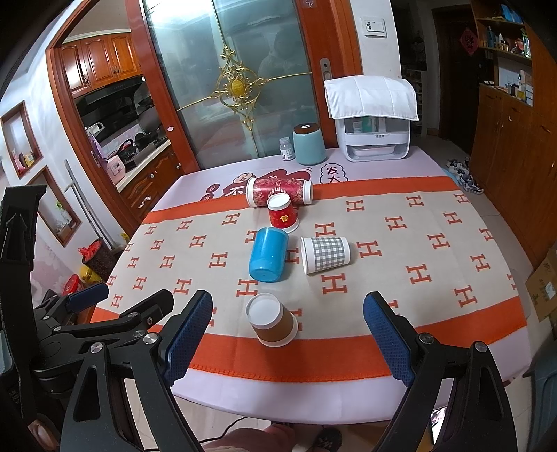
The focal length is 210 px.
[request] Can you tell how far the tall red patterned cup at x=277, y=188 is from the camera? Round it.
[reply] Roughly 59 centimeters
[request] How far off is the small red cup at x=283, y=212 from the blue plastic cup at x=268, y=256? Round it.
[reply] Roughly 13 centimeters
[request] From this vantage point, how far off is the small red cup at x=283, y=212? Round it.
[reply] Roughly 52 centimeters
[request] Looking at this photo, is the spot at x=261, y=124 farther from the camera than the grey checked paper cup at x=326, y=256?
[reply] Yes
